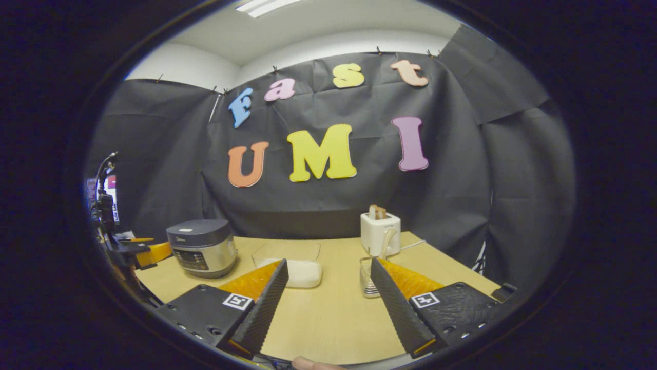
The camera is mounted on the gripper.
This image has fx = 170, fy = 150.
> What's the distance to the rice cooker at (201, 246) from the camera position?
It's about 391 mm away.
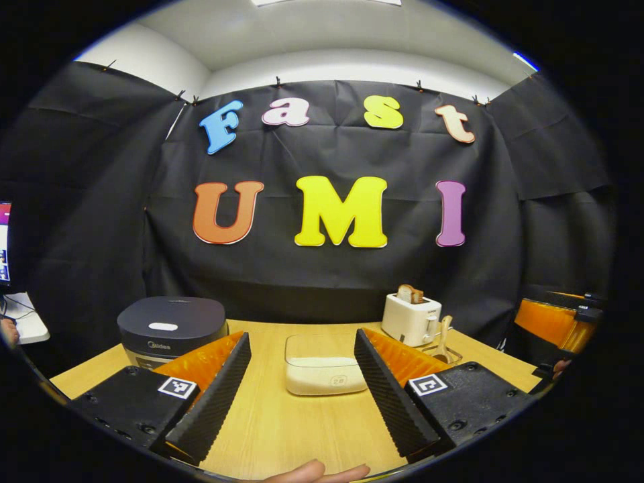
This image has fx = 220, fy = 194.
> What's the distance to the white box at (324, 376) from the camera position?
It's about 307 mm away.
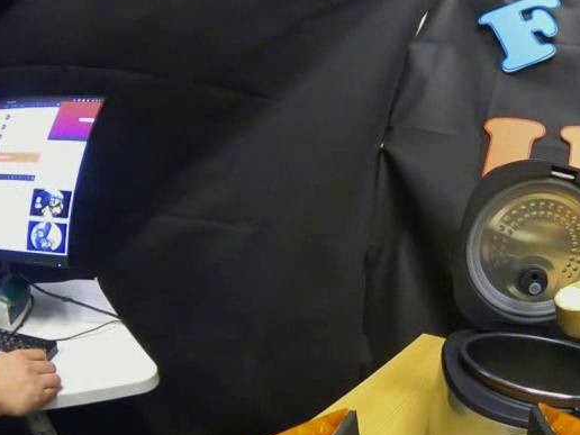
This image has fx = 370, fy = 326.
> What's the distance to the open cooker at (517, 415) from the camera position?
It's about 177 mm away.
